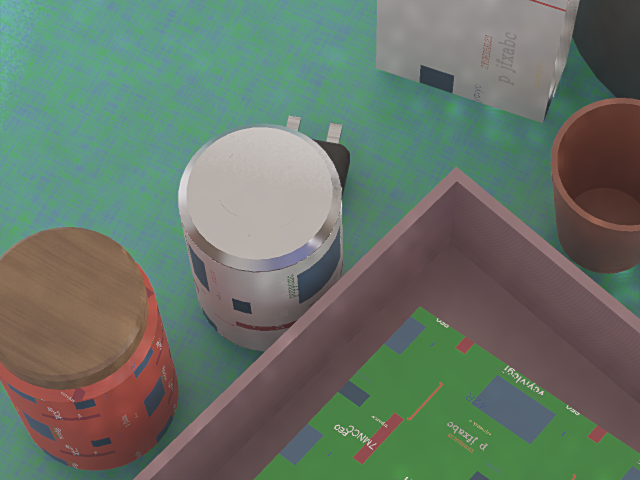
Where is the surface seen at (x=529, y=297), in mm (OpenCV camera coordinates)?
(103, 28, 886)

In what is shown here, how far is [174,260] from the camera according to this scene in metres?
0.917

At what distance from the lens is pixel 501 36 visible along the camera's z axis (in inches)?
34.74

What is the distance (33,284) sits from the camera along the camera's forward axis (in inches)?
30.49

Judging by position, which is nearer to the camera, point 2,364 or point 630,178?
point 2,364

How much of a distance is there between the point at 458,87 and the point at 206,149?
18.1 centimetres

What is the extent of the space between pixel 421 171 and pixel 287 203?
0.478 ft

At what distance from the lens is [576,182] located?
910 mm

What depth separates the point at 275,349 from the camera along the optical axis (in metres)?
0.816

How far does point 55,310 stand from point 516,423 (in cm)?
20.9

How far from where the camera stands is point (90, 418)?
0.797m

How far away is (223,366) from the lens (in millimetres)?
893

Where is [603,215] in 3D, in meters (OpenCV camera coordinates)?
(0.145, -0.013, 0.918)

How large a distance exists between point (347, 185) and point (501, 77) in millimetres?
97

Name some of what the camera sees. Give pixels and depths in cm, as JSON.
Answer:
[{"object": "jar", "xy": [84, 349], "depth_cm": 76.2}]

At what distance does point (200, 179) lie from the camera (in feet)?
2.666

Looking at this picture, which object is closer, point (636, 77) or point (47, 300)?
point (47, 300)

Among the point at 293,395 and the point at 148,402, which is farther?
the point at 293,395
